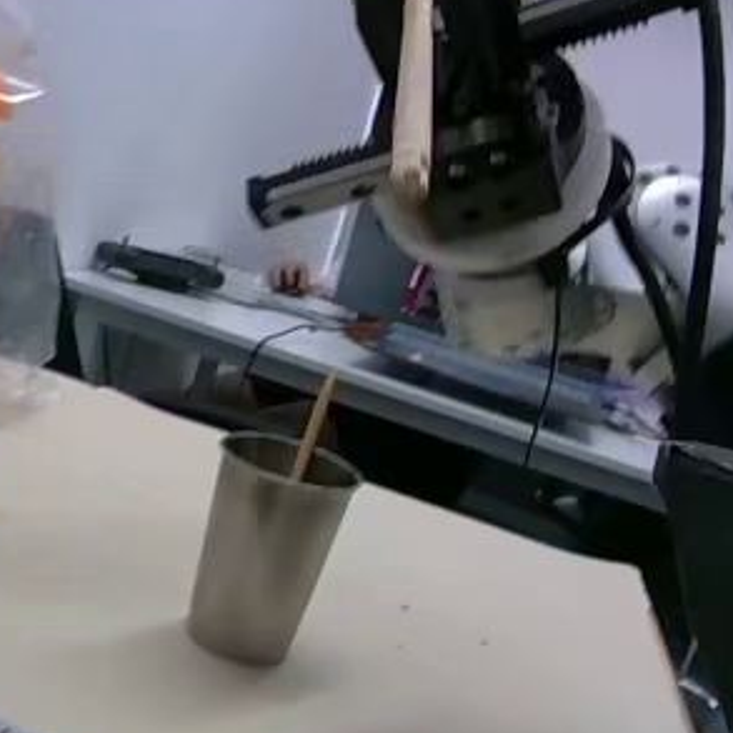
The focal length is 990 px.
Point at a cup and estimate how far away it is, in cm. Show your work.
Position in the image: (271, 541)
Edge pixels: (215, 650), (297, 446)
Size in pixels = √((297 − 215)² + (650 − 446)²) = 220 px
Real size ≈ 9.4 cm
Distance from the camera = focal length × real size ÷ size in pixels = 990 × 9.4 ÷ 220 = 42.3 cm
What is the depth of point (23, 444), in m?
0.603
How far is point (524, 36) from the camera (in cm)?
25.5
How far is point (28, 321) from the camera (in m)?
0.640
